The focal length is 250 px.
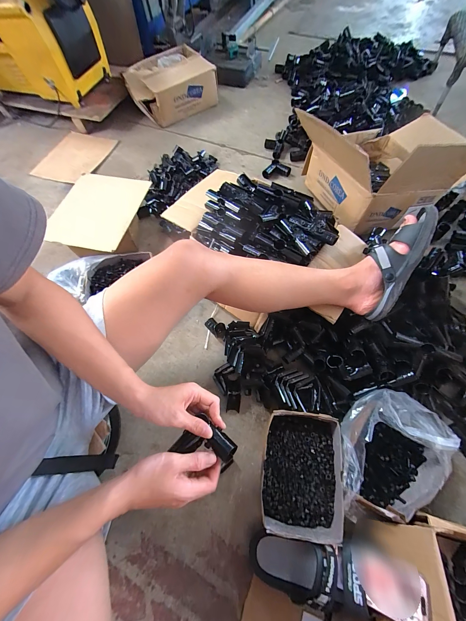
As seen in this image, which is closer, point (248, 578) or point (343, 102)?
point (248, 578)

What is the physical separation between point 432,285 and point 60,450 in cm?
81.1

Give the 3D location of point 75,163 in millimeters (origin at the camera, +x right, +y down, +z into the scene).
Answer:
(-687, -641, 1115)

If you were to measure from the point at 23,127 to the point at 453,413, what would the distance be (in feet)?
6.934

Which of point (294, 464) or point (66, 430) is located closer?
point (66, 430)

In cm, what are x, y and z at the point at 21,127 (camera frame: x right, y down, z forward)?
(-106.9, -93.0, 130.6)

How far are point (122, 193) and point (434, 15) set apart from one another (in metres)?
2.102

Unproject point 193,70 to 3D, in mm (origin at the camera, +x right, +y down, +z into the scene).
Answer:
(-175, -1077, 1138)

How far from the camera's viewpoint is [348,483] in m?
0.439

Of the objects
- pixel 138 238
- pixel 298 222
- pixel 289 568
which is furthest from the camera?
pixel 138 238

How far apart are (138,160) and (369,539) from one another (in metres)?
1.385

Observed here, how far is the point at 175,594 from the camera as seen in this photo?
1.537 ft

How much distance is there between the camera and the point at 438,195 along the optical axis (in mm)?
714

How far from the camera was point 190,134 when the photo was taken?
112.0 centimetres

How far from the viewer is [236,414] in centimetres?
60.0

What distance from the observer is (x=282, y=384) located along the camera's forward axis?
56.0 cm

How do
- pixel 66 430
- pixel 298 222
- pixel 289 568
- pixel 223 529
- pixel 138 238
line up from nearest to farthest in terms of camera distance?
1. pixel 66 430
2. pixel 289 568
3. pixel 223 529
4. pixel 298 222
5. pixel 138 238

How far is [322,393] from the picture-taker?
0.565 metres

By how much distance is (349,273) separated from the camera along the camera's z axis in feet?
1.755

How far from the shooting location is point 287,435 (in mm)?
531

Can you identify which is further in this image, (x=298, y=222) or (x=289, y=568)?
(x=298, y=222)

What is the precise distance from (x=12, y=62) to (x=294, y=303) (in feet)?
5.167

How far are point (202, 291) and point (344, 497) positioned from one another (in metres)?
0.470
